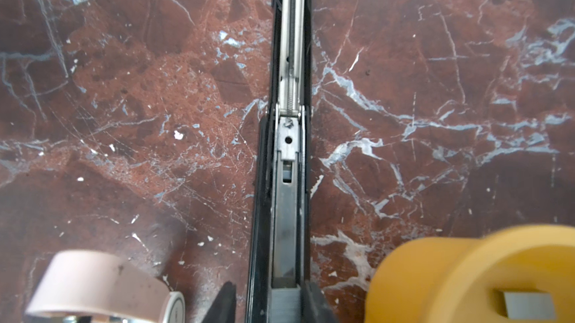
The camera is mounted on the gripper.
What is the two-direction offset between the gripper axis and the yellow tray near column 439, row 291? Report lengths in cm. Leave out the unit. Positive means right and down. [5.5, -2.3]
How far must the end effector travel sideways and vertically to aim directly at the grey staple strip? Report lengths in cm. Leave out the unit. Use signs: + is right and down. [0.9, 0.3]
